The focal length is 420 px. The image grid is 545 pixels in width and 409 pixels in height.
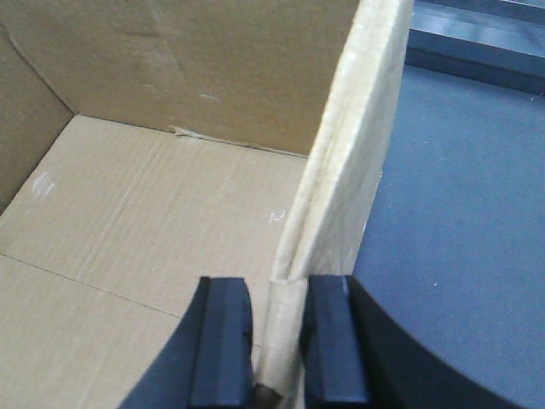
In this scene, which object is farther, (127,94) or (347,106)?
(127,94)

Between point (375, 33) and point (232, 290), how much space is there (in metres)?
0.071

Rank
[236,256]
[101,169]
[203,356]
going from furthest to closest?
[101,169] → [236,256] → [203,356]

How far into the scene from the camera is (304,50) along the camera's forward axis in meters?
0.246

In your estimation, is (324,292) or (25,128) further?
(25,128)

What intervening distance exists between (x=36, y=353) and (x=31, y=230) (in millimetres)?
105

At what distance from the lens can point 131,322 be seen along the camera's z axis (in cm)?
29.5

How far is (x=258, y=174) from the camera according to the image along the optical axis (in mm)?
344

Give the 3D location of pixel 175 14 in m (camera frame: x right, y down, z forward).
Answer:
(-0.058, -0.107, 0.257)

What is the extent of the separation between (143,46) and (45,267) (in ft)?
0.609

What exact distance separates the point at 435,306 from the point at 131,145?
1.278 ft

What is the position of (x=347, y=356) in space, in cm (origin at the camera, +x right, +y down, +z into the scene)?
(1.4, 3.2, 8.1)

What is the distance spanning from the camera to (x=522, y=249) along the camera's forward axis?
0.540m

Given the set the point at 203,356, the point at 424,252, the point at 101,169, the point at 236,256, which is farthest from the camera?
the point at 424,252

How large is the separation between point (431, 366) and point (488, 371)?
472 mm

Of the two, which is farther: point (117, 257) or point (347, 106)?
point (117, 257)

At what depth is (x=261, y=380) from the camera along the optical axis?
0.302ft

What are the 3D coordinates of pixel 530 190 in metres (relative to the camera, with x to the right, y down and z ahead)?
(0.361, -0.001, 0.590)

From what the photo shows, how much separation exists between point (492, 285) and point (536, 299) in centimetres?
4.8

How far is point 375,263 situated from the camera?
0.499m

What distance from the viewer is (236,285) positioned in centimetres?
10.2

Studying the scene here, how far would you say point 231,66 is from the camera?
28.1 cm

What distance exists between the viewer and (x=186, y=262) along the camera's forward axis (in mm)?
313
